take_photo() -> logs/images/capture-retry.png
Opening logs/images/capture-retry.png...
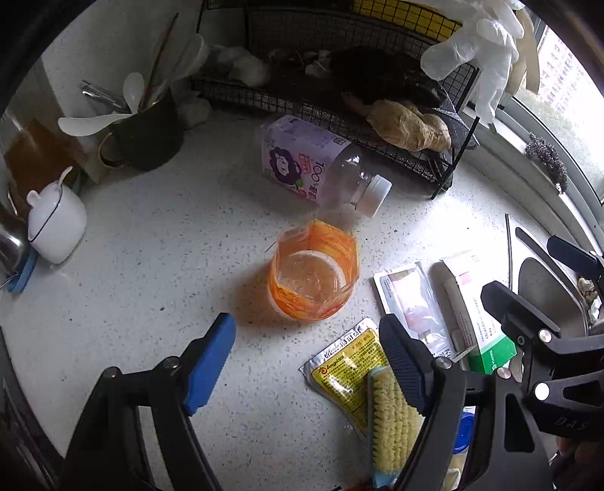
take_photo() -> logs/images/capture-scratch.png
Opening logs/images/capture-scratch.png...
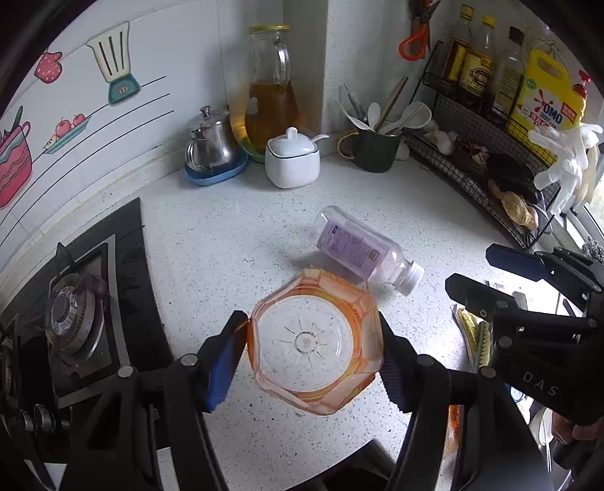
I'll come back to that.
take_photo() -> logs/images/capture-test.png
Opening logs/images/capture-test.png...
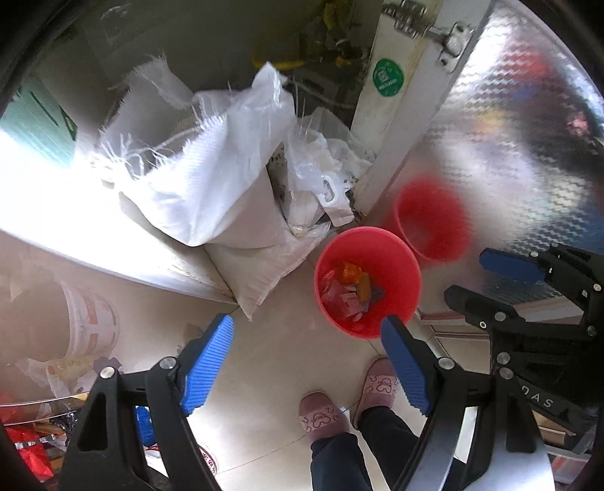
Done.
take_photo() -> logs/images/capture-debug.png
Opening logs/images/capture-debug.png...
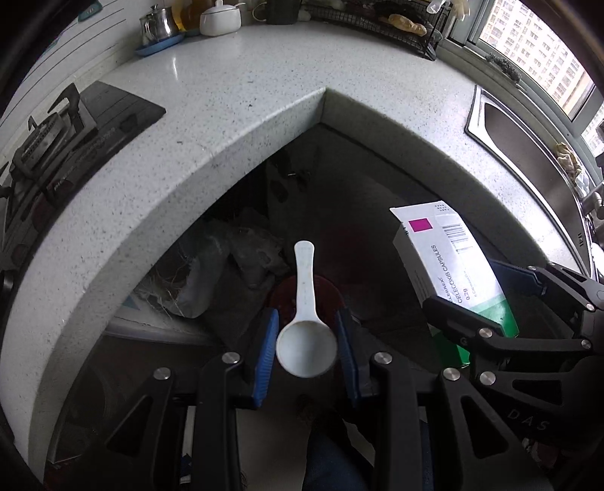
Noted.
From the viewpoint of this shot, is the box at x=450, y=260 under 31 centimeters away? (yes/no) Yes
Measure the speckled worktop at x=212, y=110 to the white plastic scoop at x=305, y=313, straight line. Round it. Around 20 centimeters
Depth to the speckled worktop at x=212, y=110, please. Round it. Around 18 centimeters
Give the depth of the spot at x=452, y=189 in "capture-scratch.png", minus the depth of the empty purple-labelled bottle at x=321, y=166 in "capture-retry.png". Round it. 23 centimeters
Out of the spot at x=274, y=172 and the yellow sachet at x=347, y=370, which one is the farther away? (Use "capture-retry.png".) The spot at x=274, y=172
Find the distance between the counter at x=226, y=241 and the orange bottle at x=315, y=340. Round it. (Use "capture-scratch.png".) Around 26 centimeters
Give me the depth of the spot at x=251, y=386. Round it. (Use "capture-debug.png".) Around 7 centimeters
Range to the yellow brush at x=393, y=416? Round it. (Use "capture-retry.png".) Around 12 centimeters
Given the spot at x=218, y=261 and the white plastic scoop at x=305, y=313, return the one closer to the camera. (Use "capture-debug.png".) The white plastic scoop at x=305, y=313
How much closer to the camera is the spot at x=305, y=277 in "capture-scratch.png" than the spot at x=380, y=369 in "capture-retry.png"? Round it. 6 centimeters
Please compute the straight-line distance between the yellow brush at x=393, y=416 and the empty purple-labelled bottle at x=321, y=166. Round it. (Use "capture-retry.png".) Around 20 centimeters
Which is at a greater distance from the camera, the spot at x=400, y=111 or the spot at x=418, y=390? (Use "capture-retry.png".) The spot at x=400, y=111
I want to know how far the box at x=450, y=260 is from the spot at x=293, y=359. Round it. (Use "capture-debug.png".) Around 12 centimeters
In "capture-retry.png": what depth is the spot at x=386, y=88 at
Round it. Around 18 centimeters
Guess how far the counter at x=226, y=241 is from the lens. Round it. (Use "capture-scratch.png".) Around 31 centimeters
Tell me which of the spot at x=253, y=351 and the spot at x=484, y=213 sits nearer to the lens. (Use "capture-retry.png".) The spot at x=253, y=351
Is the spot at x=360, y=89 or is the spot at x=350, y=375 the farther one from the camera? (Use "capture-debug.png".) The spot at x=360, y=89
